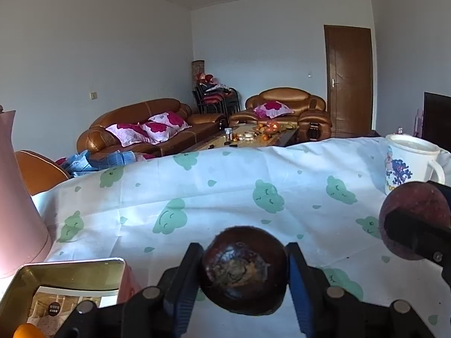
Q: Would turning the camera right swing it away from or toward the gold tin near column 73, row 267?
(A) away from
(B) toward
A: A
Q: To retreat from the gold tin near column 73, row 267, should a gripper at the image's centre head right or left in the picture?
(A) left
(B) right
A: B
